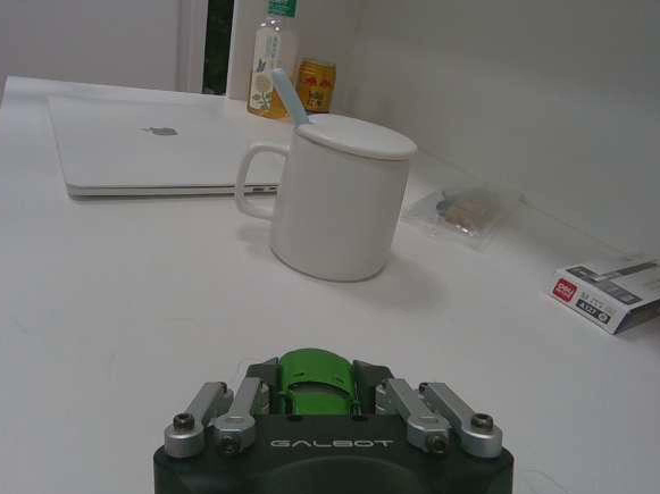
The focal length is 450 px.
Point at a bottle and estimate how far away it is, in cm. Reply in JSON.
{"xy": [275, 39], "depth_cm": 65.8}
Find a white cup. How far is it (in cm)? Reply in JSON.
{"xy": [334, 218], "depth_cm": 29.3}
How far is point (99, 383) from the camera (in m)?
0.20
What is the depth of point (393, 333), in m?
0.27
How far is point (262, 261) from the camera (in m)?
0.32
